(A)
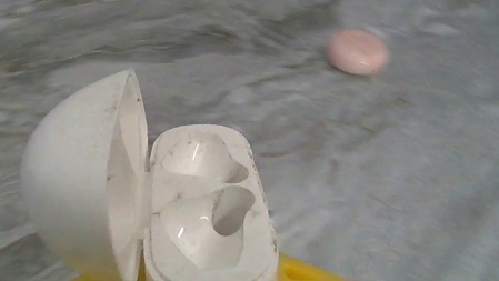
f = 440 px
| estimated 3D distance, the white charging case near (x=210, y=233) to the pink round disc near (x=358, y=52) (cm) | 32 |
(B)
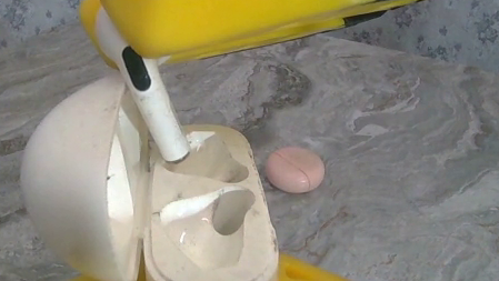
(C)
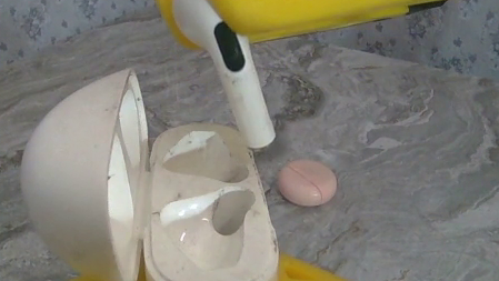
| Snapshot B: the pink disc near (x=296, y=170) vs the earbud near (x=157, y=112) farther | pink disc |
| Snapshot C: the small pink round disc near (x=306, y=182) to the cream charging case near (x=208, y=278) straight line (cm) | 32 |
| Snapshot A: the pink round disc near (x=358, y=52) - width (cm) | 5 |
